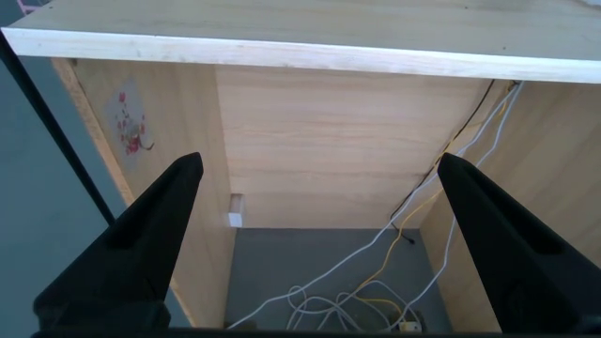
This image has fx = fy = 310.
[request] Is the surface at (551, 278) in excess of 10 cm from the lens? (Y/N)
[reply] N
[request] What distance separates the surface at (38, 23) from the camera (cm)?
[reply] About 22.6 cm
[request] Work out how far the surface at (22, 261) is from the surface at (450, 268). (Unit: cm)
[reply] About 148.8 cm
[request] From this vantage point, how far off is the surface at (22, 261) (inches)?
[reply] About 43.5 in
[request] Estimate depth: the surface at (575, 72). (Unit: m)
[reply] About 0.254 m
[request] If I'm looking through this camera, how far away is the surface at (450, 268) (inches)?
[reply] About 40.3 in
